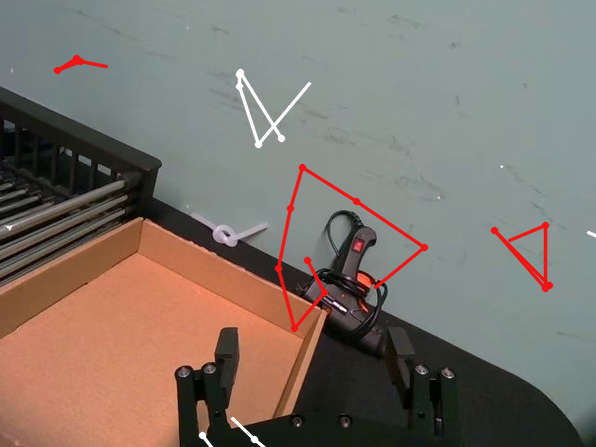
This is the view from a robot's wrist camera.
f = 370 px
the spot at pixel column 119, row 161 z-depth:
0.34 meters
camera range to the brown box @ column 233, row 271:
0.34 meters
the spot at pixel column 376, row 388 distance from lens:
0.32 meters
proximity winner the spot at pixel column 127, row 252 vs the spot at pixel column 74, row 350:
The spot at pixel column 74, row 350
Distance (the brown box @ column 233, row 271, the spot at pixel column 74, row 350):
0.14 meters
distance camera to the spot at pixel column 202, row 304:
0.34 meters
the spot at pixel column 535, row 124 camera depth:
0.32 meters
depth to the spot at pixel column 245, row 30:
0.36 meters
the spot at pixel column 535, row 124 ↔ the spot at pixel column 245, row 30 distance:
0.28 meters
